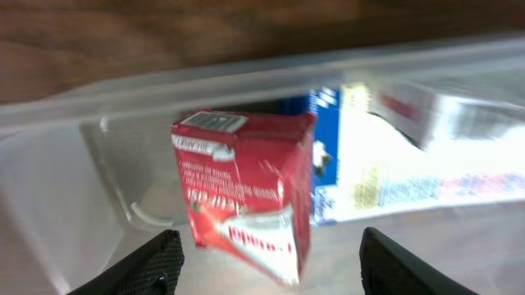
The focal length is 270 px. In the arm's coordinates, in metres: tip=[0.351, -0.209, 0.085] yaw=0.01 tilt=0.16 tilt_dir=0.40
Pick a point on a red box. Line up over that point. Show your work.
Red box: at (243, 152)
Where the gripper would land: (252, 193)
Offset right in the picture ~ -0.004 m
Offset up in the picture ~ 0.019 m
Picture right, in the arm's axes = (cos(yaw), sin(yaw)) = (cos(0.01), sin(0.01)) = (1.000, 0.010)
Picture up, in the arm's axes = (-sin(yaw), cos(yaw)) = (-0.010, 1.000)
Move = offset right * picture right + offset up * picture up = -0.004 * (1.000, 0.010) + 0.019 * (-0.010, 1.000) = (-0.004, 0.019) m
New position = tip + move = (0.351, -0.209) + (-0.004, 0.019) = (0.347, -0.190) m
Distance to move = sqrt((-0.004)**2 + 0.019**2) = 0.019 m
Lined up to begin with (within 0.02 m)? 0.019 < 0.02, so yes
